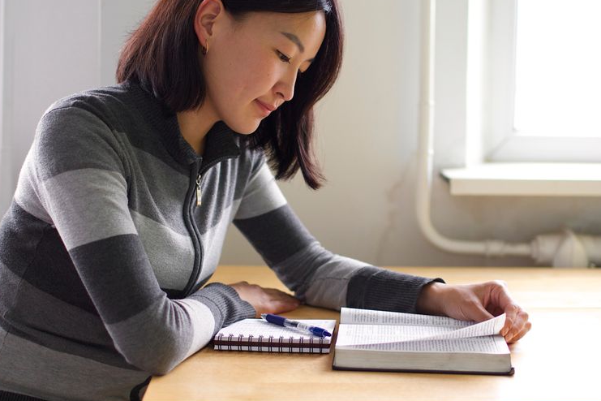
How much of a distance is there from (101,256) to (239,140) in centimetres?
40

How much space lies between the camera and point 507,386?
41.2 inches

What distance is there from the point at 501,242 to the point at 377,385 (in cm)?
90

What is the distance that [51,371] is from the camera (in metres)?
1.15

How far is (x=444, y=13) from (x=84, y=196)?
1.07 meters

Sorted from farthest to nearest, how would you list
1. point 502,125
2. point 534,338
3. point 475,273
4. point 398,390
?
point 502,125, point 475,273, point 534,338, point 398,390

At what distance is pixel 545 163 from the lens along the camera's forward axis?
6.64 feet

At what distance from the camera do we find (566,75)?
6.66 ft

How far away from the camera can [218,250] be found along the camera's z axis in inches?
55.3

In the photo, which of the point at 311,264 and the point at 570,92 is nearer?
the point at 311,264

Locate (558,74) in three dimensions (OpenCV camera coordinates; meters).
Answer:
(0.65, -0.32, 2.03)

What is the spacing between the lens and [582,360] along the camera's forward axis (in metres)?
1.15

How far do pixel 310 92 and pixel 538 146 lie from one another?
34.0 inches

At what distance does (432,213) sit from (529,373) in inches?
32.5

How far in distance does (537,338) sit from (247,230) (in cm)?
54

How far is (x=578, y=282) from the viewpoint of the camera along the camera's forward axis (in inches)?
63.3

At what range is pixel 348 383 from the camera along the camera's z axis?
1.05m

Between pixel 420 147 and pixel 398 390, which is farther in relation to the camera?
pixel 420 147

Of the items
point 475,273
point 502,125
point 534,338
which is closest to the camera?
point 534,338

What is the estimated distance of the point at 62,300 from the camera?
1.14 meters

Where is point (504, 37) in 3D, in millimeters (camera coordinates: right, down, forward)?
(503, -401, 1995)

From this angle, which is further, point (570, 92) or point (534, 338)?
point (570, 92)

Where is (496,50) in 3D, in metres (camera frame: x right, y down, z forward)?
(0.49, -0.37, 2.00)
